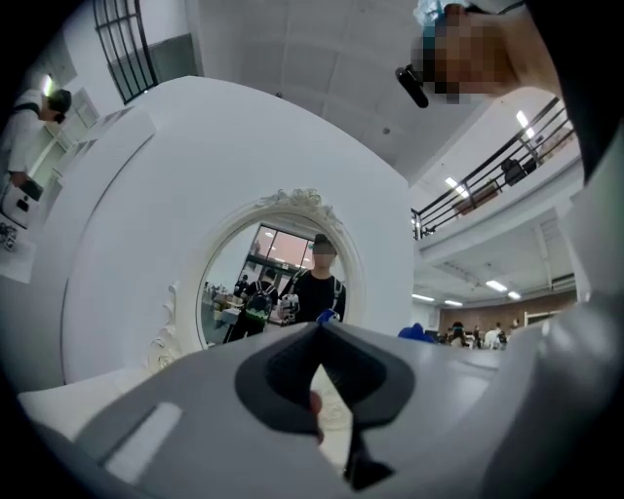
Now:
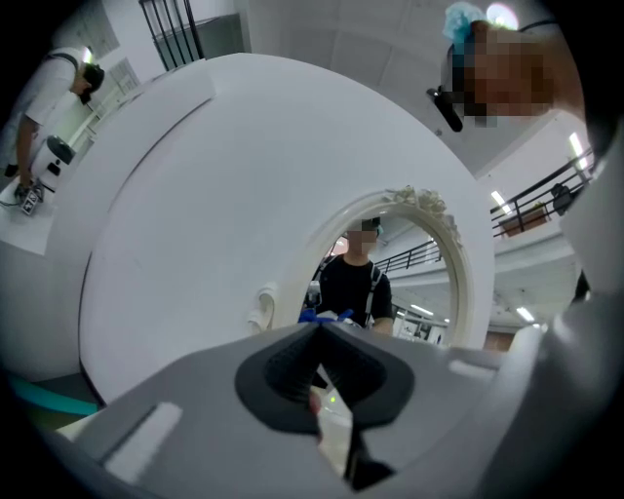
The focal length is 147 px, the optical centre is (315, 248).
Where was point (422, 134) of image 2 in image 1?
[331, 136]
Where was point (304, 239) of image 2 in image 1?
[198, 246]
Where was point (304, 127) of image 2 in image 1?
[214, 155]
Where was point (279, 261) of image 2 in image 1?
[183, 263]
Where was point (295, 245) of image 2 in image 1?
[193, 251]
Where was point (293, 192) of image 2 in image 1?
[195, 213]
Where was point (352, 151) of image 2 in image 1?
[247, 170]
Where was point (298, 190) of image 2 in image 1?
[198, 211]
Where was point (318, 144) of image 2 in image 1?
[220, 170]
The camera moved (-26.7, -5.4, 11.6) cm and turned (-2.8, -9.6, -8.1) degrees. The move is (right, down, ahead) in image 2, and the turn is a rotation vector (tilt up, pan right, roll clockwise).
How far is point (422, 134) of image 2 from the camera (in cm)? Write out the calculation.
Same point in image 1: (331, 136)
Lens distortion: too large to triangulate
Depth ≈ 56.9 cm
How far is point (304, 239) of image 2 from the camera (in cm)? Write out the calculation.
Same point in image 1: (198, 246)
Lens distortion: too large to triangulate
Depth ≈ 32.8 cm
